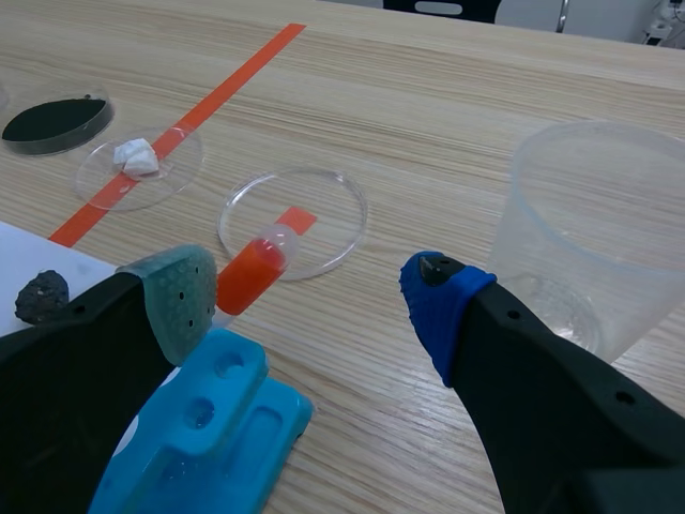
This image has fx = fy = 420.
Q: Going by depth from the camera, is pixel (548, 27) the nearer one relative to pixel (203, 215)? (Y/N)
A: N
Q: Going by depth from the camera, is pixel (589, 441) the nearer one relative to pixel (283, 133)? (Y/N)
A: Y
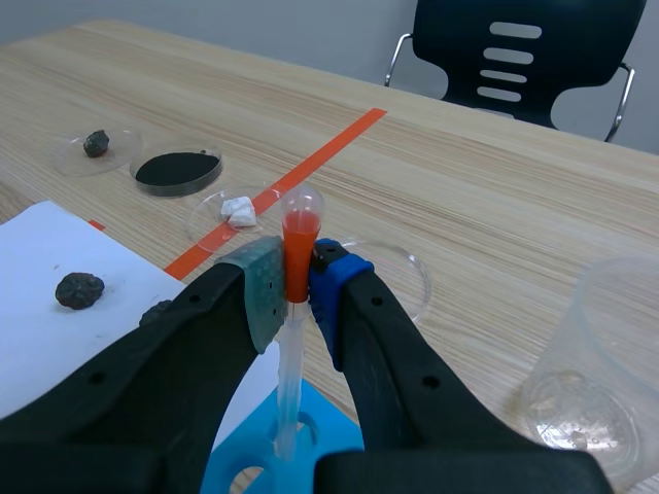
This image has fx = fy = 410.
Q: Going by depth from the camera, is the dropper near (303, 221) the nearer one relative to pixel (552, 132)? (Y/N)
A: Y
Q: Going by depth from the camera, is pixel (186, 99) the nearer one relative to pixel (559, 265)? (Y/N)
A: N
